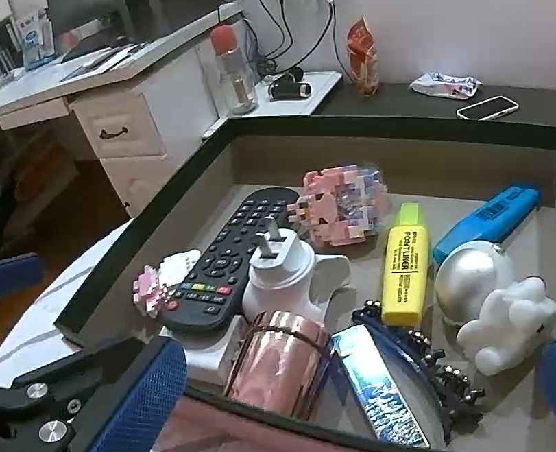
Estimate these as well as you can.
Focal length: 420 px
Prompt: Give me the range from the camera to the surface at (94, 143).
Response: 45.4 inches.

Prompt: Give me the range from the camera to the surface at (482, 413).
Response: 6.9 inches.

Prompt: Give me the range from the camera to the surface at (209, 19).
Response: 44.7 inches.

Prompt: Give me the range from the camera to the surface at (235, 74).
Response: 44.4 inches.

